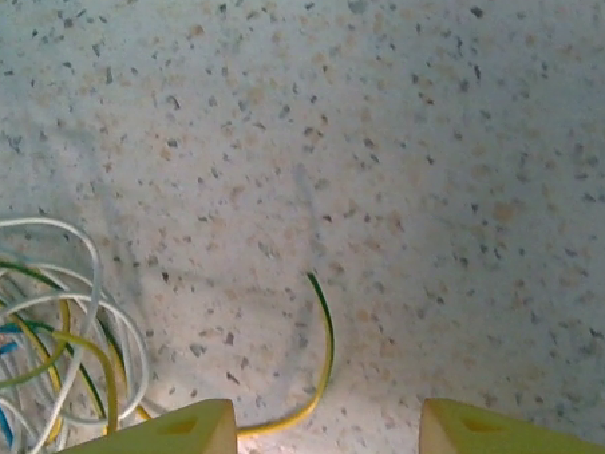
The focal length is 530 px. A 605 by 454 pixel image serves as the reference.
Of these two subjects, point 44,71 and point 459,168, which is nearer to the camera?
point 459,168

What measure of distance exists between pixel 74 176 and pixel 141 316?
0.145 ft

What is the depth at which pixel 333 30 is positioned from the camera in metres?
0.126

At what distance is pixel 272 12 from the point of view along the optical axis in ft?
0.430

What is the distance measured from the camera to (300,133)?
129 millimetres

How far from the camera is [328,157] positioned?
0.127m

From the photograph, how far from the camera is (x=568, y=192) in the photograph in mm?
111

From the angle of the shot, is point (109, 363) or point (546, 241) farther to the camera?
point (109, 363)

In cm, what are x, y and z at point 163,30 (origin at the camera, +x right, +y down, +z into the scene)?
(-3.7, -5.2, 14.0)

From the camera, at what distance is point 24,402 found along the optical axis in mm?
156

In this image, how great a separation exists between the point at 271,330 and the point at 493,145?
6.9cm

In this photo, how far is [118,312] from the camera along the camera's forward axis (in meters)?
0.136

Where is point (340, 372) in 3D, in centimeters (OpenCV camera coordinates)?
(0.9, 3.6, 12.7)

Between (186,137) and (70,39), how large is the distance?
47 mm

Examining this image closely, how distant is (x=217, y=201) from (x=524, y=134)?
2.97 inches

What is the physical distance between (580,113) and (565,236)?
27 millimetres

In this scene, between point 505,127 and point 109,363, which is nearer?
point 505,127

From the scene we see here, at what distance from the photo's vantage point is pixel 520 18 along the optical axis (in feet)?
0.372

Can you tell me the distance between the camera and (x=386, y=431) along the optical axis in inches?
4.87

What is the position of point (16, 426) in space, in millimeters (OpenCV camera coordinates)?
(-85, 60, 157)

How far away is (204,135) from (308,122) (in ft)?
0.093
